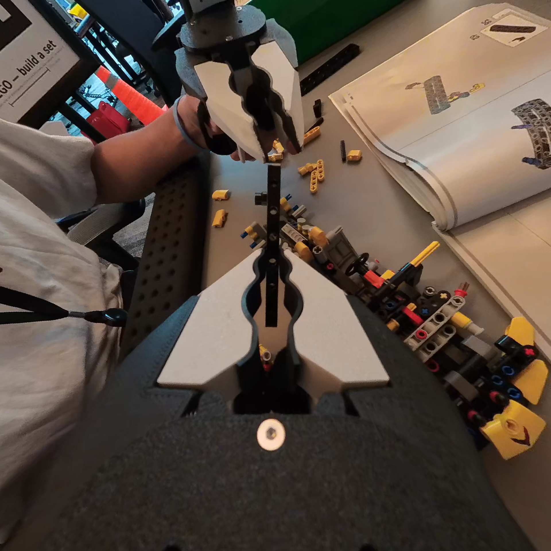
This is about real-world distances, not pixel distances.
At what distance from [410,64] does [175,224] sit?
1.189 feet

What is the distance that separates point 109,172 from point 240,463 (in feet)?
1.528

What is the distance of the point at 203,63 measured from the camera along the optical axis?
0.180 m

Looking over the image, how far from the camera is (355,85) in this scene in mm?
314

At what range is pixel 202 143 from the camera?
0.315 meters

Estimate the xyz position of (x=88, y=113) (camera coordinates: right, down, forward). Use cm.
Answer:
(-223.3, -193.5, 276.1)

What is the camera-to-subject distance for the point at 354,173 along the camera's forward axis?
0.257 meters

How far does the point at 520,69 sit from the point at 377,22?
9.70 inches

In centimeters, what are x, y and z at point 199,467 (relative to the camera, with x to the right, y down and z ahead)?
(-1.5, 3.7, 4.5)

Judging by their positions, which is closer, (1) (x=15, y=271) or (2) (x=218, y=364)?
(2) (x=218, y=364)

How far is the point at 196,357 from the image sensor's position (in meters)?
0.071

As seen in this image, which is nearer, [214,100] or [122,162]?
[214,100]

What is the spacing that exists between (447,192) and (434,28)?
298mm

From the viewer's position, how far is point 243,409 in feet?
0.638

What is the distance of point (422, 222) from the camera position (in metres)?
0.205

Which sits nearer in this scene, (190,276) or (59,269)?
(190,276)

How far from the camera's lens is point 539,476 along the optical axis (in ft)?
0.407
